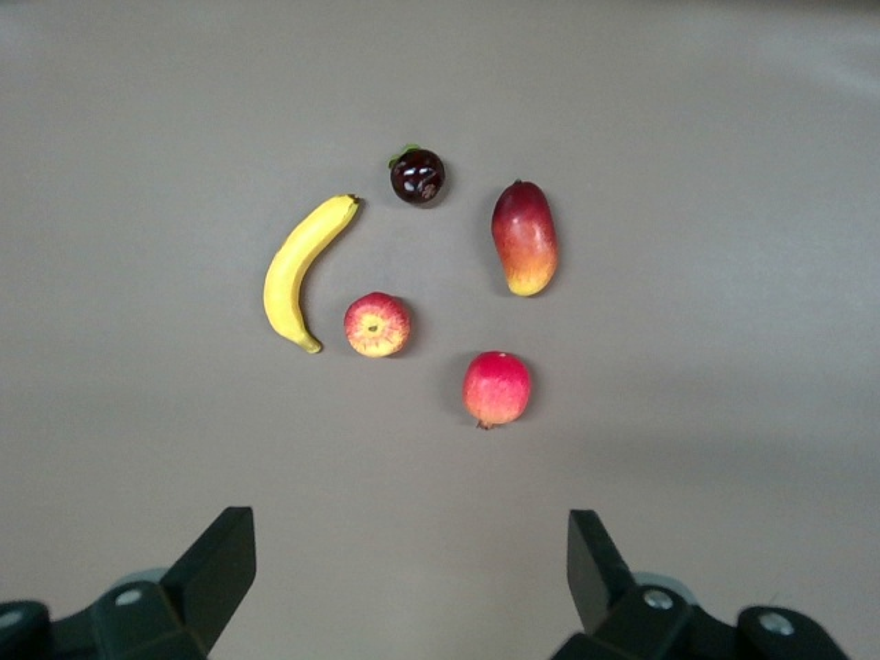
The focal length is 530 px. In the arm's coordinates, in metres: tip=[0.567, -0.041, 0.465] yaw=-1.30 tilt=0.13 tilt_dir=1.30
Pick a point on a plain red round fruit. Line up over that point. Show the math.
Plain red round fruit: at (497, 388)
Going straight down, the gripper lands at: (479, 386)
Gap right in the picture ~ 0.018 m
Gap up in the picture ~ -0.003 m
Picture right, in the arm's axes = (cos(yaw), sin(yaw)) = (cos(-1.30), sin(-1.30)) = (0.267, -0.964)
Picture up, in the arm's axes = (-sin(yaw), cos(yaw)) = (0.964, 0.267)
Move = gap right * picture right + gap up * picture up = 0.018 * (0.267, -0.964) + (-0.003) * (0.964, 0.267) = (0.002, -0.018) m
Goal = tip + move = (0.567, -0.041) + (0.002, -0.018) = (0.569, -0.059) m
Distance to move = sqrt(0.002**2 + (-0.018)**2) = 0.018 m
Lined up to begin with (within 0.02 m)? 0.018 < 0.02, so yes
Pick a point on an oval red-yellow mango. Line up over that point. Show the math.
Oval red-yellow mango: at (524, 238)
Going straight down, the gripper lands at: (479, 386)
Gap right in the picture ~ 0.050 m
Gap up in the picture ~ 0.155 m
Picture right, in the arm's axes = (cos(yaw), sin(yaw)) = (cos(-1.30), sin(-1.30)) = (0.267, -0.964)
Picture up, in the arm's axes = (-sin(yaw), cos(yaw)) = (0.964, 0.267)
Move = gap right * picture right + gap up * picture up = 0.050 * (0.267, -0.964) + 0.155 * (0.964, 0.267) = (0.163, -0.007) m
Goal = tip + move = (0.567, -0.041) + (0.163, -0.007) = (0.730, -0.048) m
Distance to move = sqrt(0.163**2 + (-0.007)**2) = 0.163 m
Lined up to begin with (within 0.02 m)? 0.163 >= 0.02, so no
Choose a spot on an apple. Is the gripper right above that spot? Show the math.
Apple: at (378, 325)
Going straight down, the gripper lands at: (479, 386)
Gap right in the picture ~ -0.108 m
Gap up in the picture ~ 0.067 m
Picture right, in the arm's axes = (cos(yaw), sin(yaw)) = (cos(-1.30), sin(-1.30)) = (0.267, -0.964)
Picture up, in the arm's axes = (-sin(yaw), cos(yaw)) = (0.964, 0.267)
Move = gap right * picture right + gap up * picture up = -0.108 * (0.267, -0.964) + 0.067 * (0.964, 0.267) = (0.036, 0.122) m
Goal = tip + move = (0.567, -0.041) + (0.036, 0.122) = (0.603, 0.081) m
Distance to move = sqrt(0.036**2 + 0.122**2) = 0.127 m
Lined up (within 0.02 m)? 0.127 >= 0.02, so no
